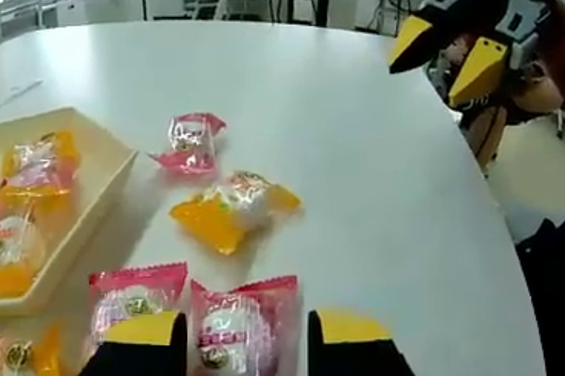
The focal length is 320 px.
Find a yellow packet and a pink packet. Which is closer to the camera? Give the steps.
Yellow packet: pixel (241, 203), depth ≈ 17.3 cm
Pink packet: pixel (194, 132), depth ≈ 23.7 cm
Compare the depths: 17.3 < 23.7
Closer to the camera: yellow packet
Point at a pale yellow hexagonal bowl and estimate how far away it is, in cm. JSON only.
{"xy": [105, 157], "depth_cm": 21.3}
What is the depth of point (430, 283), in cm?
14.3
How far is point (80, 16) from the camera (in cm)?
255.9
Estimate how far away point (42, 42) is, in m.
0.710
